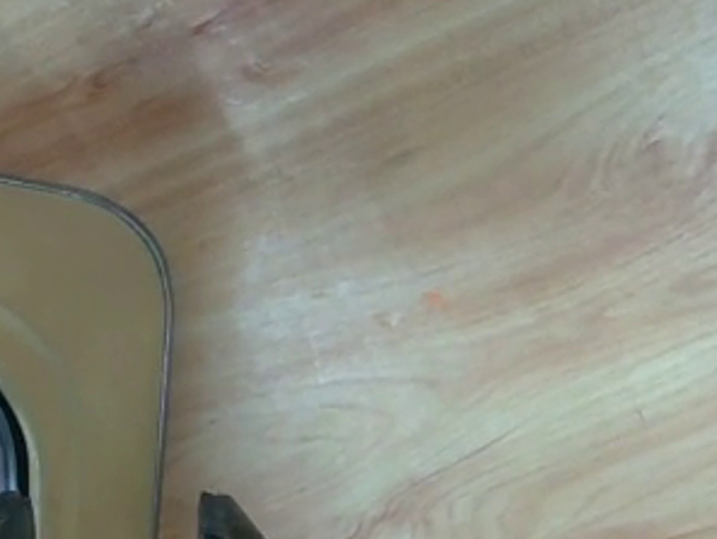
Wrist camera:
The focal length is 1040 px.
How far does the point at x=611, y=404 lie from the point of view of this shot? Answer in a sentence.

The point at x=611, y=404 sits 19.3 centimetres from the camera.

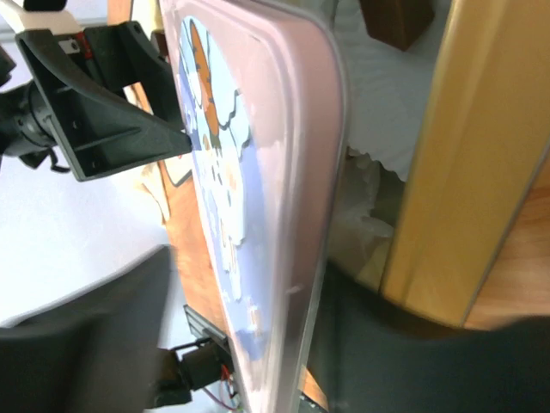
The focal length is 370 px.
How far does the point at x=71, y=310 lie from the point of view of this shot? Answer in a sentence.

The point at x=71, y=310 sits 8.0 centimetres from the camera.

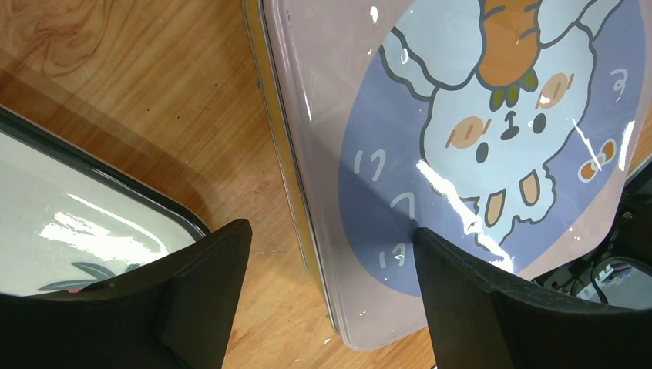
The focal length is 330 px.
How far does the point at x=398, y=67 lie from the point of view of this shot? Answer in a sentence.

The point at x=398, y=67 sits 10.7 centimetres from the camera.

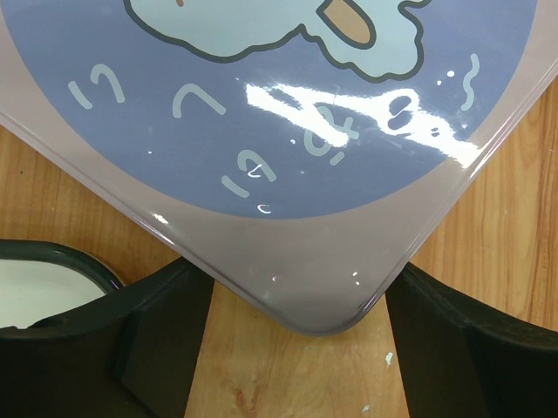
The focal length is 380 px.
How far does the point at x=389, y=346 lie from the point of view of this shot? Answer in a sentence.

The point at x=389, y=346 sits 17.7 centimetres from the camera.

